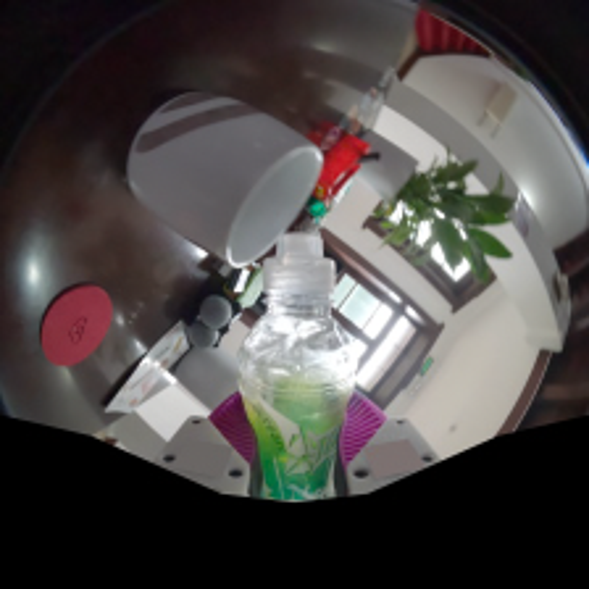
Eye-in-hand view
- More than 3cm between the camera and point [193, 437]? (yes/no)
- yes
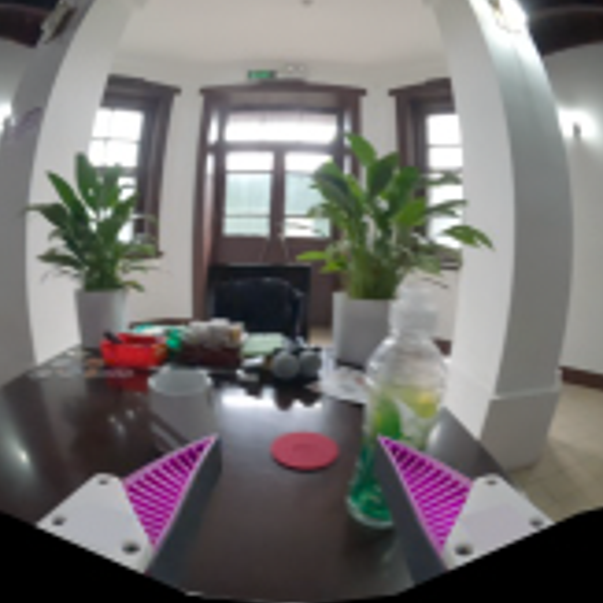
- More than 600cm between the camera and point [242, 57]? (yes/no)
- no
